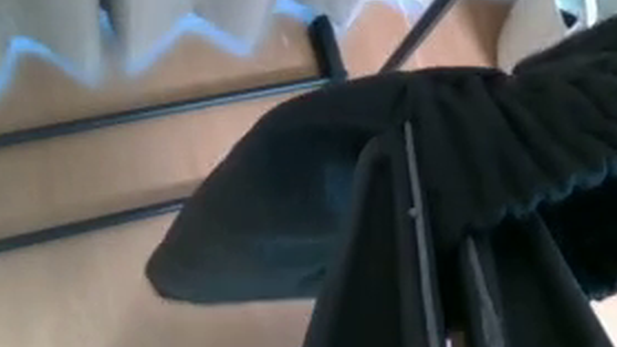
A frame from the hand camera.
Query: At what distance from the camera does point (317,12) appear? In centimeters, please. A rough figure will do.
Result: 134
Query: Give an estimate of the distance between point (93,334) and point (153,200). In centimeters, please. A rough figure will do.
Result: 23
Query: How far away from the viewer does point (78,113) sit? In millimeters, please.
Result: 1246
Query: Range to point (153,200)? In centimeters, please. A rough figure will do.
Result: 123
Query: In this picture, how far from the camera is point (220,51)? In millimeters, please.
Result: 1335
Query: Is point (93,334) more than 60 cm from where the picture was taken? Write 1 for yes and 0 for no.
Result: 1
